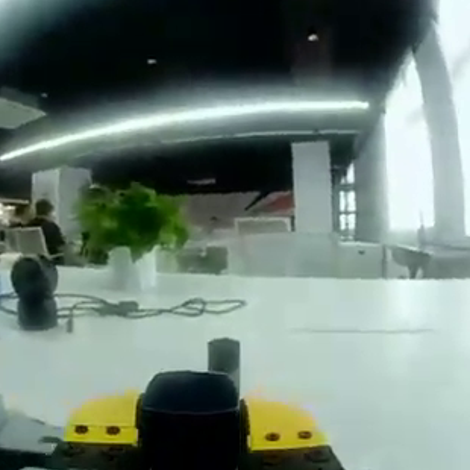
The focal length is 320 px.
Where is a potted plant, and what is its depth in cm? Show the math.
Pixel: (135, 220)
Edges: (85, 240), (187, 232)
Size in pixels = sqrt((187 - 85)**2 + (240 - 232)**2) = 102 px
Actual size ~ 30.0 cm
Distance = focal length * actual size / size in pixels = 320 * 30.0 / 102 = 94.1 cm
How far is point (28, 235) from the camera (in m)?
3.149
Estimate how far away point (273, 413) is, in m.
0.086
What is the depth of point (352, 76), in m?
3.062
